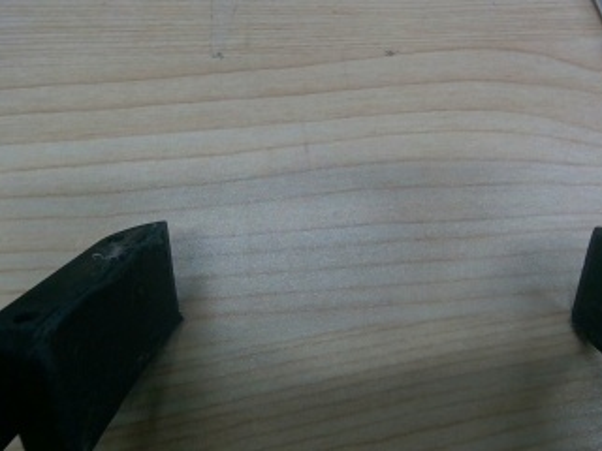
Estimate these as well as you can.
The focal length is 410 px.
The point at (78, 326) further away than the point at (110, 94)?
A) Yes
B) No

B)

Can you estimate how far the point at (493, 337) is from the point at (537, 431)?

2.1 cm.

For this photo, is the point at (576, 123) or the point at (537, 431) closer to the camera?
A) the point at (537, 431)
B) the point at (576, 123)

A)

